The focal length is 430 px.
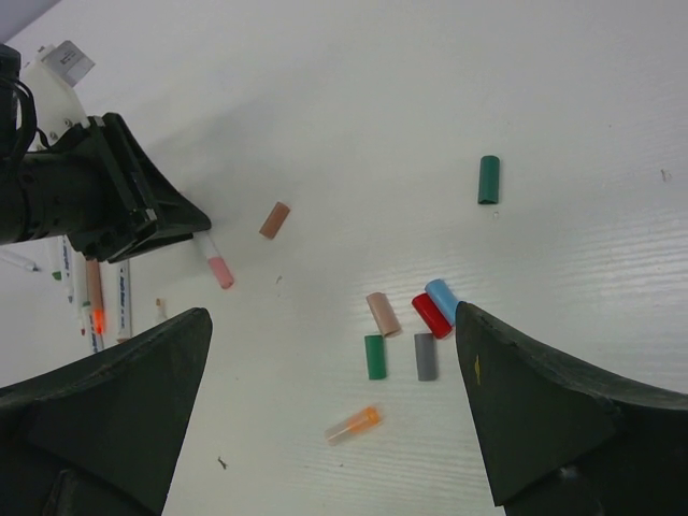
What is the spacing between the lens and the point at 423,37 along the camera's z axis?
32.0 cm

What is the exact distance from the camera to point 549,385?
0.08 metres

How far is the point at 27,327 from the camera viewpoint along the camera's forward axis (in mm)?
535

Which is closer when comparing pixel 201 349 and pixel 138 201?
pixel 201 349

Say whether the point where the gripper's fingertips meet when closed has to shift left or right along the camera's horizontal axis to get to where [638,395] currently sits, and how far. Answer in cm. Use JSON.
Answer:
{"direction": "right", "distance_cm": 5.4}

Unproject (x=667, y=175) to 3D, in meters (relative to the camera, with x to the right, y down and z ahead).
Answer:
(0.178, -0.047, 0.232)

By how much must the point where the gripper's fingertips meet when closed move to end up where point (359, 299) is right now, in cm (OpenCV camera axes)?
(1.5, 0.9, 16.3)

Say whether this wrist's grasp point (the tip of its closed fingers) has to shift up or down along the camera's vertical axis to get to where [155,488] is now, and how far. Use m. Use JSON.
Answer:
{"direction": "down", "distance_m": 0.039}

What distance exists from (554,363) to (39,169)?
0.30 metres

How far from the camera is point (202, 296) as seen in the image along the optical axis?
39.1 centimetres

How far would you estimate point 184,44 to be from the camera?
46.6 cm

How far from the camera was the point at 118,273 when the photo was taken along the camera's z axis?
1.468 feet

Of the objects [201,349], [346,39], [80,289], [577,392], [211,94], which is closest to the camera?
[577,392]

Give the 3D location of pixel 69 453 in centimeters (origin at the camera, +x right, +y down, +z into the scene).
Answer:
(-4.9, 3.4, 7.4)

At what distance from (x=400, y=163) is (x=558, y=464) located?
260 millimetres

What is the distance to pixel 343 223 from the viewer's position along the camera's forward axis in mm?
329

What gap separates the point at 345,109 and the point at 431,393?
0.750 ft

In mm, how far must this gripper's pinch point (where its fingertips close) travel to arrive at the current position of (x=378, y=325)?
152

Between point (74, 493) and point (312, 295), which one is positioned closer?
point (74, 493)

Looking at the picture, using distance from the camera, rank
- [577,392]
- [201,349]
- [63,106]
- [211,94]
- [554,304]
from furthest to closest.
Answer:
[211,94] → [63,106] → [554,304] → [201,349] → [577,392]

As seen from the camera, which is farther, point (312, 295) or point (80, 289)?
point (80, 289)

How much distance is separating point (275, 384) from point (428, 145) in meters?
0.22

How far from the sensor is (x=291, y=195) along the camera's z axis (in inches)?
14.11

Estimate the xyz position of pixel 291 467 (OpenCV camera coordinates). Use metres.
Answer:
(-0.041, 0.155, 0.318)

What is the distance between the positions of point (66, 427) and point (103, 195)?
0.889ft

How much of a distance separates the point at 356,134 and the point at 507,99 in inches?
4.49

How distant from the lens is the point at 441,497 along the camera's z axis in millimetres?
263
